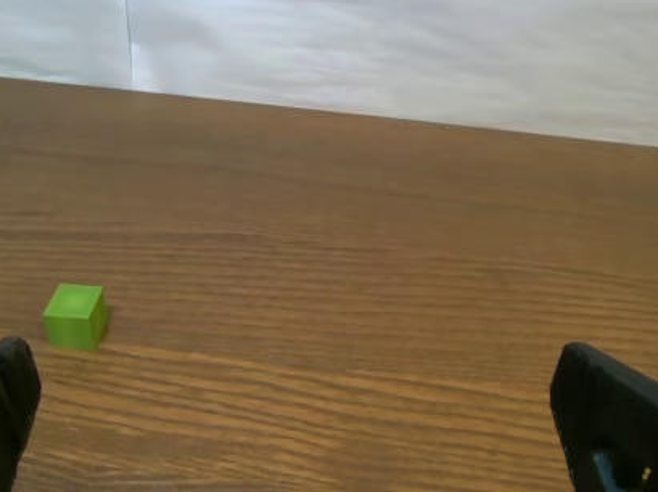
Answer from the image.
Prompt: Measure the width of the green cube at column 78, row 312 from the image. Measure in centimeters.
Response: 3.5 cm

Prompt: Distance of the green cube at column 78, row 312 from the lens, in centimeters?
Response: 30.1 cm

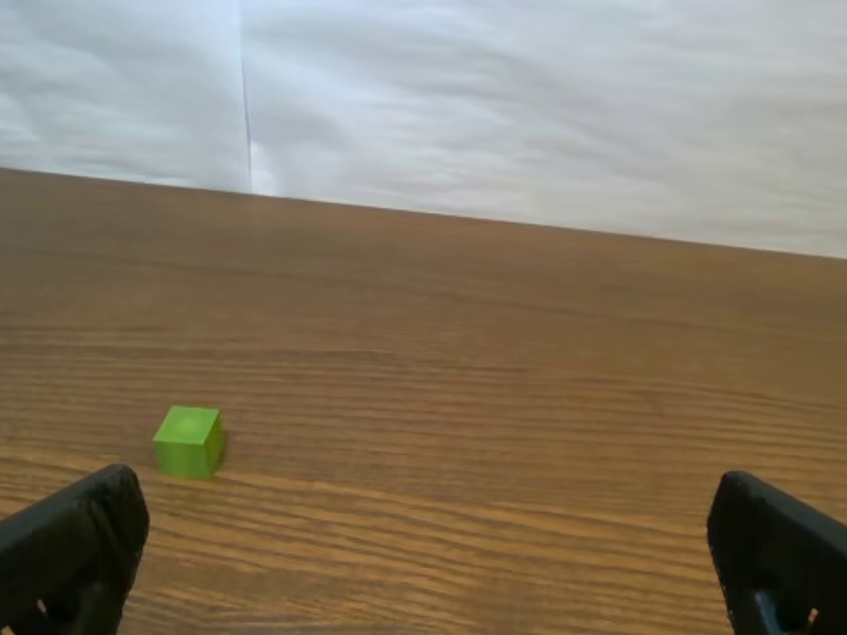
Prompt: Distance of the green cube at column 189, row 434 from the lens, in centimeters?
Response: 30.3 cm

